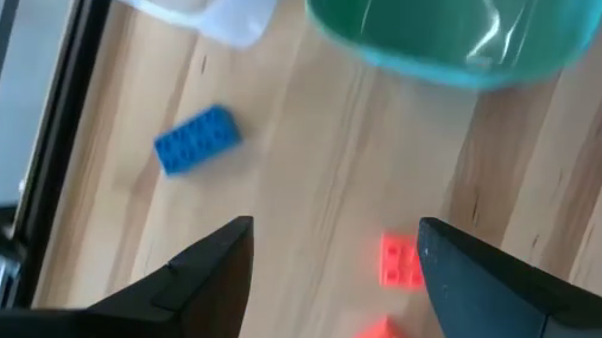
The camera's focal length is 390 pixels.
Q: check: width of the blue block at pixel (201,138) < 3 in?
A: Yes
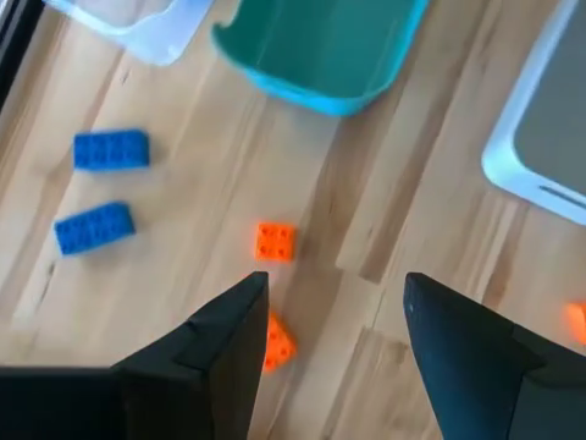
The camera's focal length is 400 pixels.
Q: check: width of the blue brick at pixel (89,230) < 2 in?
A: Yes
